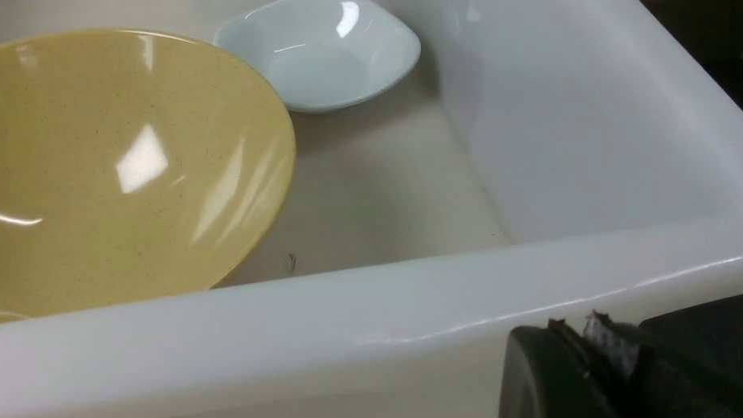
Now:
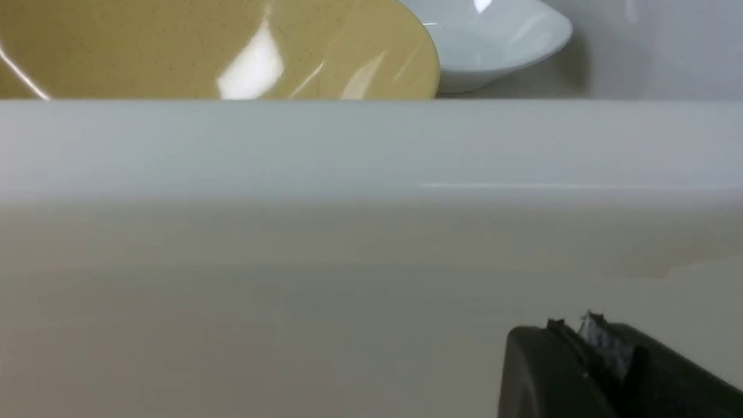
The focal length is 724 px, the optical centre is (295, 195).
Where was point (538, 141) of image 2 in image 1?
[322, 321]
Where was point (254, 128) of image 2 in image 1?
[130, 338]
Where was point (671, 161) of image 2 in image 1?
[406, 327]
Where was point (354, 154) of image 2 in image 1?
[201, 352]
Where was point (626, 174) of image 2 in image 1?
[376, 343]
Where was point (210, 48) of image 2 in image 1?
[105, 125]
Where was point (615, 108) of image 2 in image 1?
[375, 282]
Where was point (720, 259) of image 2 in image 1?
[450, 375]
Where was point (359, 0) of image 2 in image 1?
[226, 77]
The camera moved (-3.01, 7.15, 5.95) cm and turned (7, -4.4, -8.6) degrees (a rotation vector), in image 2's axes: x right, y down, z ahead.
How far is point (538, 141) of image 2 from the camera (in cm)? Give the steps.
Same point in image 1: (322, 321)
Lens distortion: small
With the camera's turn undone = (322, 321) rotated by (-7, 4.4, 8.6) degrees = (353, 422)
Parallax in y = 422 - 141 = 281 px
Pixels from centre = 422 - 195 = 227 px
Depth = (focal length × move down - pixels from centre × move ahead) / parallax = (724 × 7.15 - 227 × 5.95) / 281 = (5176.6 - 1350.65) / 281 = 3825.95 / 281 = 13.6 cm
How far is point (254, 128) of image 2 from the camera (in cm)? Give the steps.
Same point in image 1: (130, 338)
Lens distortion: small
With the camera's turn undone = (130, 338) rotated by (-7, 4.4, 8.6) degrees = (157, 406)
Parallax in y = 406 - 128 = 278 px
Pixels from centre = 406 - 195 = 211 px
Depth = (focal length × move down - pixels from centre × move ahead) / parallax = (724 × 7.15 - 211 × 5.95) / 278 = (5176.6 - 1255.45) / 278 = 3921.15 / 278 = 14.1 cm
